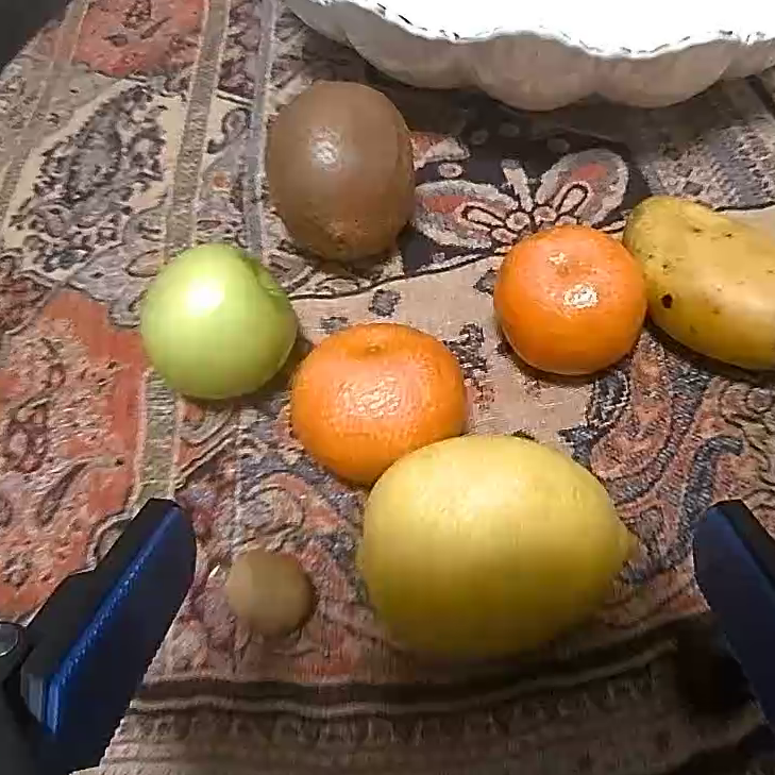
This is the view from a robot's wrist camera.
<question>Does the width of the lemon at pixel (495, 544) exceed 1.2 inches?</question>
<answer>yes</answer>
